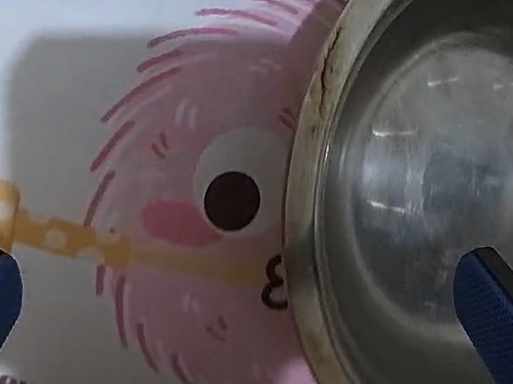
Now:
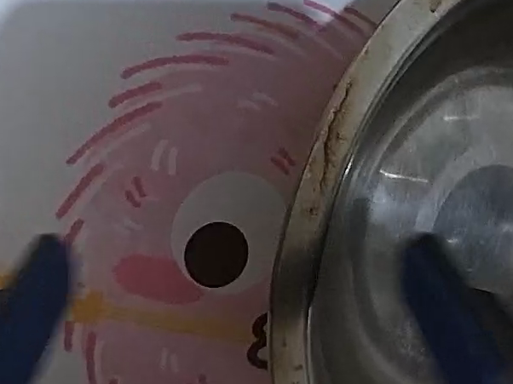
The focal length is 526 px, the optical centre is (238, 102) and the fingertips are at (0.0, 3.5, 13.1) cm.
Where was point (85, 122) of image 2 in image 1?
[117, 86]
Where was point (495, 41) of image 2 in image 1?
[468, 11]
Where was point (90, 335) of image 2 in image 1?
[120, 279]
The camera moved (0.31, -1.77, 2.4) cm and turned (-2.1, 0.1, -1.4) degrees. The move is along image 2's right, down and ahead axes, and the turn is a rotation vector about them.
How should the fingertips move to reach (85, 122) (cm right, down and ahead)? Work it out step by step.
Match in image 1: (117, 86)
Lens distortion: small
Corrected for the turn = (117, 86) rotated by (2.1, -0.1, 1.4) degrees = (116, 64)
Parallax in y = 64 - 122 = -58 px
Pixels from centre = 64 - 102 = -38 px
Depth = (focal length * move down - pixels from centre * move ahead) / parallax = (526 * (-1.77) - (-38) * 2.4) / (-58) = (-931.02 - (-91.2)) / (-58) = -839.82 / (-58) = 14.5 cm
Right of the camera ~ -4.4 cm
Down from the camera ~ 0.6 cm
From the fingertips = (right, down, depth) - fingertips = (-4.4, 0.6, 14.5) - (0.0, 3.5, 13.1) = (-4.4, -2.9, 1.4) cm
Is that point where the fingertips would close? no
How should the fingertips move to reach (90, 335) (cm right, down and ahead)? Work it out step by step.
Match in image 1: (120, 279)
Lens distortion: too large to triangulate
Depth ~ 13.9 cm
Right of the camera ~ -4.3 cm
Down from the camera ~ 6.9 cm
From the fingertips = (right, down, depth) - fingertips = (-4.3, 6.9, 13.9) - (0.0, 3.5, 13.1) = (-4.3, 3.4, 0.8) cm
Is that point where the fingertips would close? no
